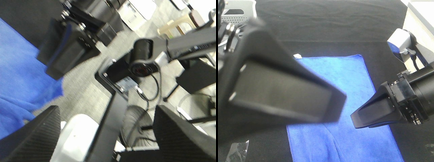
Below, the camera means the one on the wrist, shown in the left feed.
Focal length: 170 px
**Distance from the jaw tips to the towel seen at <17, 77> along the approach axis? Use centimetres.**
27.8 centimetres

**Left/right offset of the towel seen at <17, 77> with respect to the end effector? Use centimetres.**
left: 21.4 centimetres

